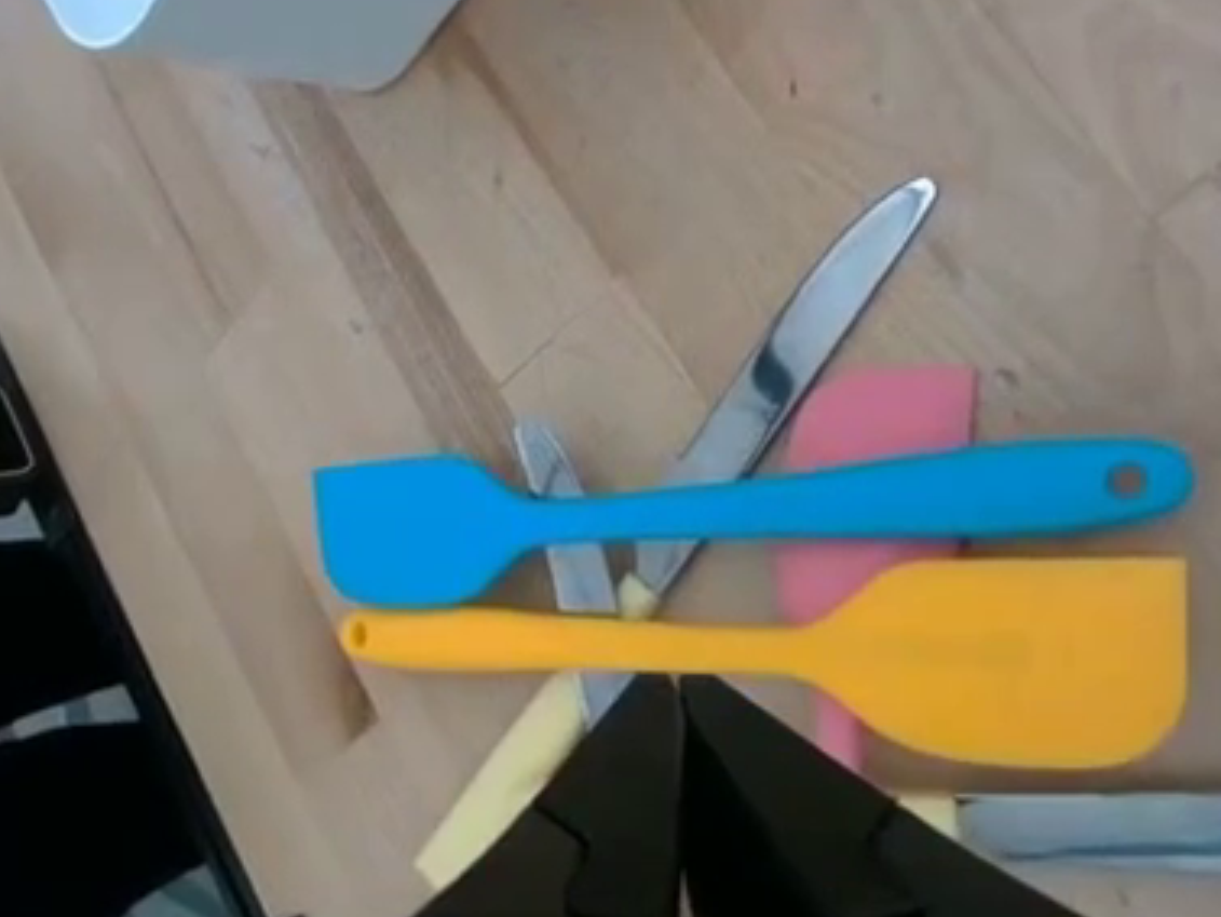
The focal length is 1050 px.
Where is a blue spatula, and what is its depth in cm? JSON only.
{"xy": [727, 507], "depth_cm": 23.1}
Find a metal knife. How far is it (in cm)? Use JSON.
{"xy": [775, 361], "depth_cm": 23.6}
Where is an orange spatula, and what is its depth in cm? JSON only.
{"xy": [827, 643], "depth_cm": 22.2}
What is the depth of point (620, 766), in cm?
8.2
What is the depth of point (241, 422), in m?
0.338
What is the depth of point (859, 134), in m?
0.222
